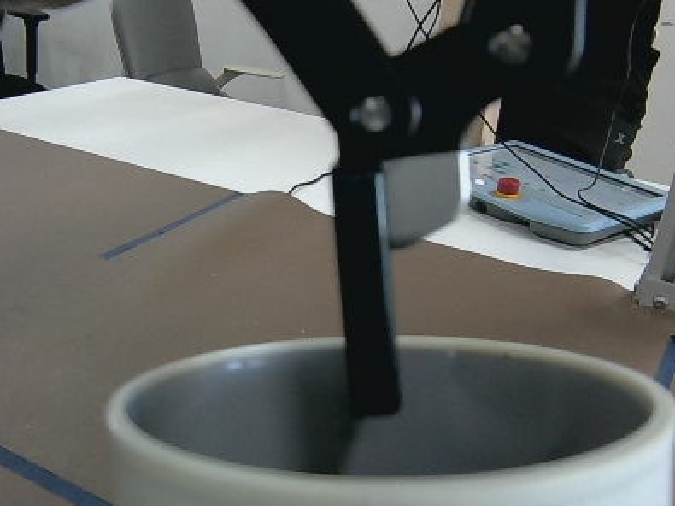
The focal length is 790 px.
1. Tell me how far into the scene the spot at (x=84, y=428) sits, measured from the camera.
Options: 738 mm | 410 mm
410 mm
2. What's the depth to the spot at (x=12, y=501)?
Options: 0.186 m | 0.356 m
0.356 m
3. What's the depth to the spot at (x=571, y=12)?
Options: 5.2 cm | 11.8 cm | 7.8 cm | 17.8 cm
11.8 cm
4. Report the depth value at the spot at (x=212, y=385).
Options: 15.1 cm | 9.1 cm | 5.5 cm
15.1 cm
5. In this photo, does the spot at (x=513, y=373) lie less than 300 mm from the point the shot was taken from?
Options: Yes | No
Yes
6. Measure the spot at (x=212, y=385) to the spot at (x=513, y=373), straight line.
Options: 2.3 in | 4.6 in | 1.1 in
2.3 in
